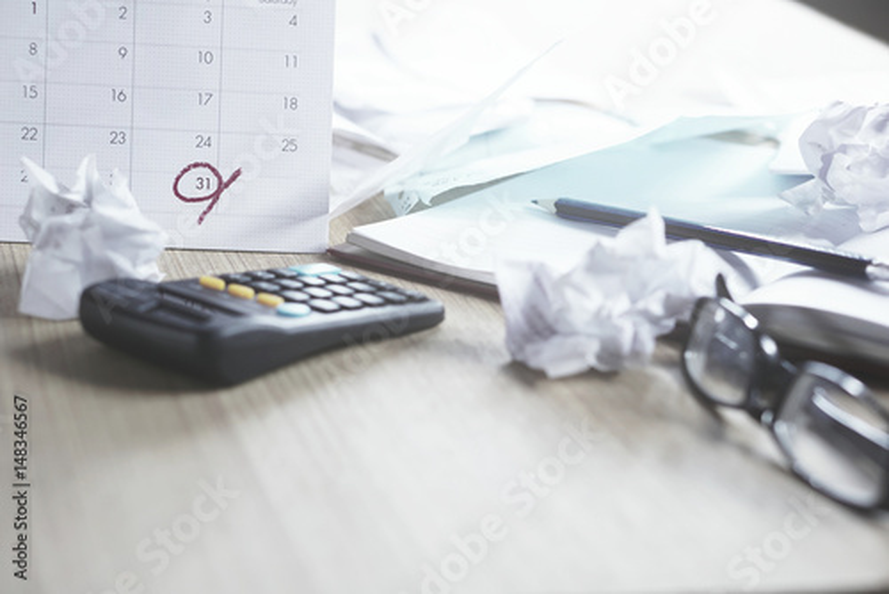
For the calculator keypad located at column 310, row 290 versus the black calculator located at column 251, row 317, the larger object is the black calculator.
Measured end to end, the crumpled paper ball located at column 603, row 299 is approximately 8.7 centimetres.
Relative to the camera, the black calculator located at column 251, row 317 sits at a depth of 59.2 centimetres.
